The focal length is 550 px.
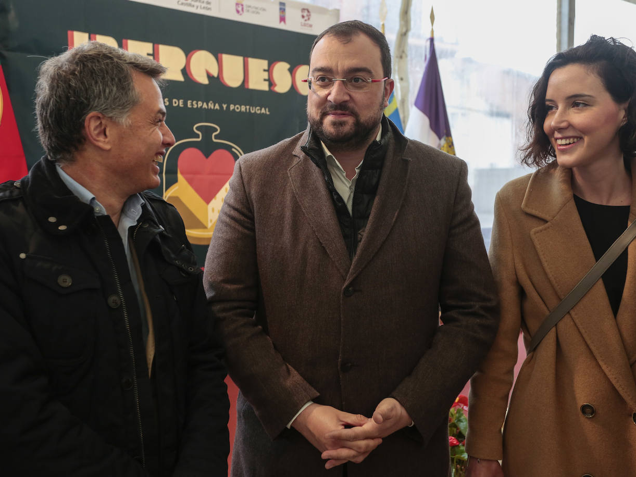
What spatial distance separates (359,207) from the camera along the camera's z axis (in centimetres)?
161

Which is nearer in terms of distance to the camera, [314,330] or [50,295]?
[50,295]

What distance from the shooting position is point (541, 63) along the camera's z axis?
205 inches

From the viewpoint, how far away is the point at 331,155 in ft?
5.46

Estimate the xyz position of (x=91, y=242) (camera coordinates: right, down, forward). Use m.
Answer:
(-0.51, 0.01, 1.25)

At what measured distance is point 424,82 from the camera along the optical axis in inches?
153

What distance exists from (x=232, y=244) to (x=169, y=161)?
1.55 metres

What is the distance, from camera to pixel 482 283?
1.56 metres

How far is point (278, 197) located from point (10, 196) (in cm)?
68

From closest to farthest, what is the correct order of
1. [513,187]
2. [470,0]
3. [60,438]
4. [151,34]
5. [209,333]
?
[60,438] < [209,333] < [513,187] < [151,34] < [470,0]

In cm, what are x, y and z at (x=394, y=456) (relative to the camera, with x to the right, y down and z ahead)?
(22, 62, 155)

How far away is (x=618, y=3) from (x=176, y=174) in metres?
5.14

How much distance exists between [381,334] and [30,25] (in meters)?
2.18

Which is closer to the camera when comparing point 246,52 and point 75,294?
point 75,294

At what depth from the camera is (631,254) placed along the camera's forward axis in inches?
58.6

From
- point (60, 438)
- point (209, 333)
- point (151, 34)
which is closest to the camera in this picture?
point (60, 438)

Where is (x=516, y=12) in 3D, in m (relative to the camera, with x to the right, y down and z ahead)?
(1.82, -2.07, 4.97)

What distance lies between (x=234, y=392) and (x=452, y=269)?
1.94m

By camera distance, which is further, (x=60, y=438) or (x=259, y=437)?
(x=259, y=437)

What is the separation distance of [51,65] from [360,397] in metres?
1.14

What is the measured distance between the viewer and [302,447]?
1.54 m

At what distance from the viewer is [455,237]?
159cm

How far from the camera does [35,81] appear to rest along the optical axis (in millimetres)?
2553
